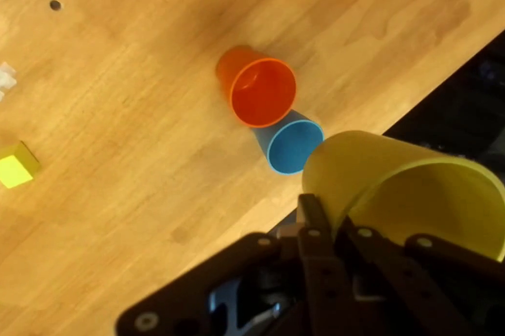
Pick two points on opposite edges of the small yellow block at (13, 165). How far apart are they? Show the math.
Real span ≈ 4.2 cm
Edges: (1, 149), (26, 181)
Apparent span = √((26 - 1)² + (181 - 149)²) = 41 px
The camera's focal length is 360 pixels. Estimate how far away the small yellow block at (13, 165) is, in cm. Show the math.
Distance from the camera = focal length · real span / apparent span = 360 · 4.2 / 41 = 36.9 cm
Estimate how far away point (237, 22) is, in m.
0.41
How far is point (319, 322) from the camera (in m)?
0.08
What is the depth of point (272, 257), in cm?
11.8
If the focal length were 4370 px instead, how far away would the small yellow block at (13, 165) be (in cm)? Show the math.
Distance from the camera = focal length · real span / apparent span = 4370 · 4.2 / 41 = 447.7 cm
